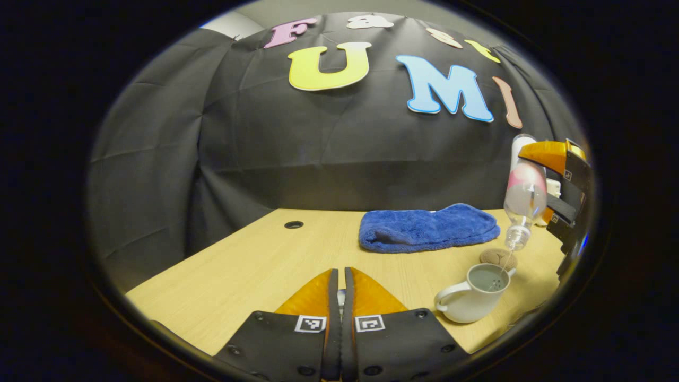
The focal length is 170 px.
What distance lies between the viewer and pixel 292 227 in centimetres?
46.7

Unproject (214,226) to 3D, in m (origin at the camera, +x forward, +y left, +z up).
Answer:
(0.658, 0.616, -0.175)

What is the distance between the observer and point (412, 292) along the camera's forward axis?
0.194 meters

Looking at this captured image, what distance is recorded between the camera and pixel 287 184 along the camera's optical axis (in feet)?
2.042

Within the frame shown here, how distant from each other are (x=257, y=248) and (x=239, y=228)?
0.464 m

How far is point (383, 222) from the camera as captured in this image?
1.330ft

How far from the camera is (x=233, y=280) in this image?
0.699 feet

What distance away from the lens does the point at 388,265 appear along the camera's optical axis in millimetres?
274

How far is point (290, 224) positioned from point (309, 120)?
0.403 m

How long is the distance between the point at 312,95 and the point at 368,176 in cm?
39.0

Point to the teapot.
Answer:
(473, 293)

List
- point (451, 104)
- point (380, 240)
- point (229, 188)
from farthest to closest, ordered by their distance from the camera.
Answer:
1. point (229, 188)
2. point (451, 104)
3. point (380, 240)

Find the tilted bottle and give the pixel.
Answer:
[524,199]

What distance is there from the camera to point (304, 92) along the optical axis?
505mm

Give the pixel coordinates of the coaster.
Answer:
(498,257)

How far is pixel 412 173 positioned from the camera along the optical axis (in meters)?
0.525

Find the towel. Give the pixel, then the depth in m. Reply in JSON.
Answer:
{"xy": [428, 228], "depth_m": 0.342}

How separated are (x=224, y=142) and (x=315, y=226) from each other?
0.561 m

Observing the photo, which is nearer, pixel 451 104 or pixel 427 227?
pixel 427 227

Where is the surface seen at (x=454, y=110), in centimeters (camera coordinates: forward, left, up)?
(43.4, -41.3, 34.6)

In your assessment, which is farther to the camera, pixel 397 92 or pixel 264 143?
pixel 264 143
